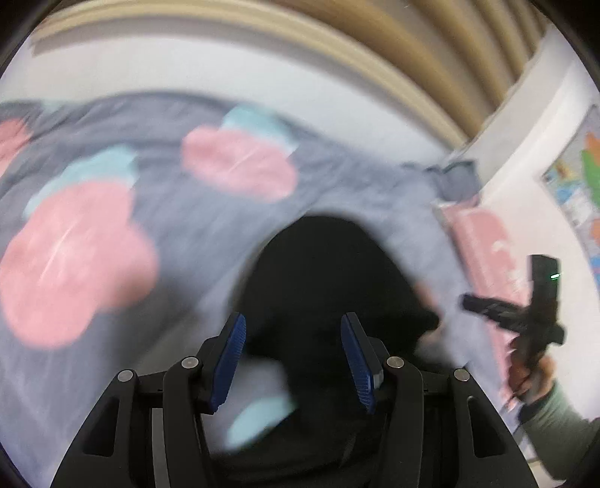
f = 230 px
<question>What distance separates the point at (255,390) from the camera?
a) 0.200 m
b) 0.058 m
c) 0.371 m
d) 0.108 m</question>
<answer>a)</answer>
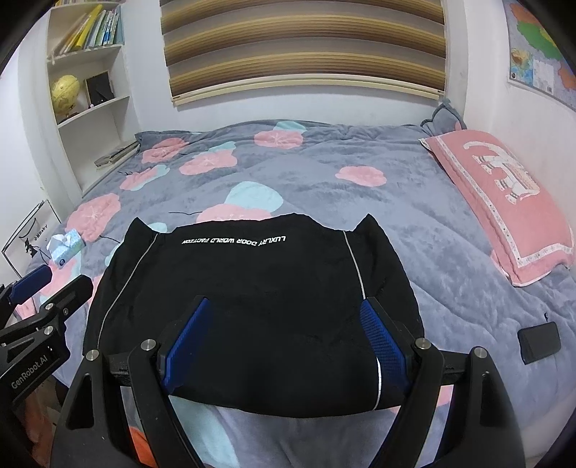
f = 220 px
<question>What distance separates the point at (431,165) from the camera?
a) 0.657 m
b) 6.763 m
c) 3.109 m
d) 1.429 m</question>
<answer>a)</answer>
